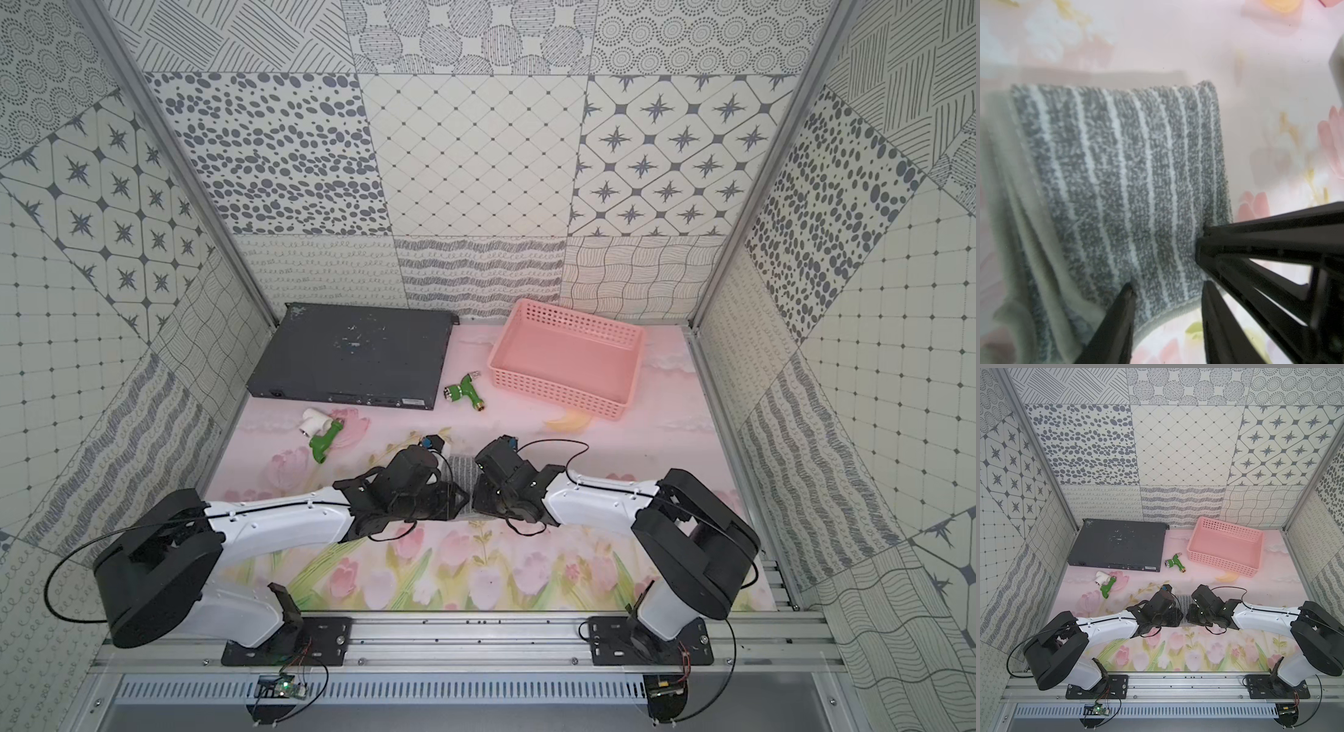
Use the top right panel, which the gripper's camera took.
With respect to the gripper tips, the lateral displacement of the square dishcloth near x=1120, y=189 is 2.4 cm left.
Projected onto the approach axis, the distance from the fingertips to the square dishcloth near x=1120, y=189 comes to 2.6 cm.
